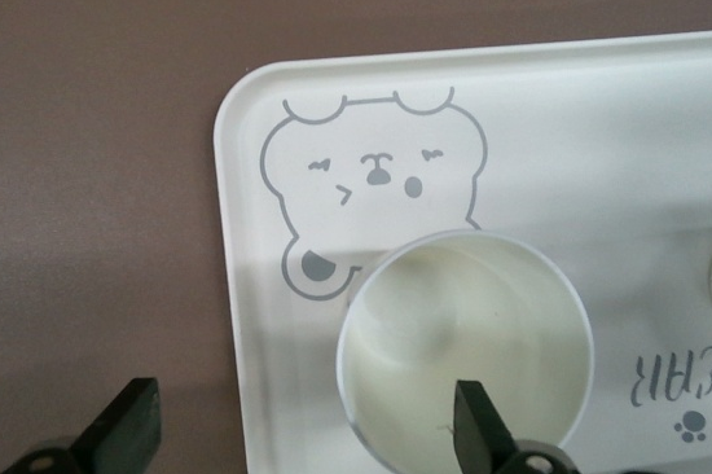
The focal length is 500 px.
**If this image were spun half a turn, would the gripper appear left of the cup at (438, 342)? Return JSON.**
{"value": "no"}

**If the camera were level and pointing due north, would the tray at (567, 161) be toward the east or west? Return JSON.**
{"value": "east"}

